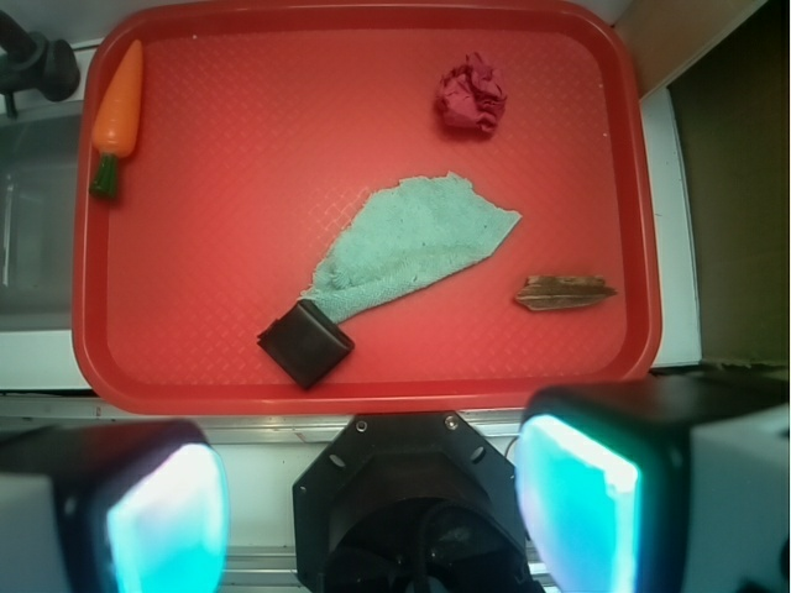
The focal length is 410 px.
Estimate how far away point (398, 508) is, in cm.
19.8
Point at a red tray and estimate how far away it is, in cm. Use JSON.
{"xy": [287, 111], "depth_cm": 30.0}
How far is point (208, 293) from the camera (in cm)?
29.1
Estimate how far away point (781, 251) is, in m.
0.233
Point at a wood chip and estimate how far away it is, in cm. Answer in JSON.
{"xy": [545, 293], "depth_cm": 28.4}
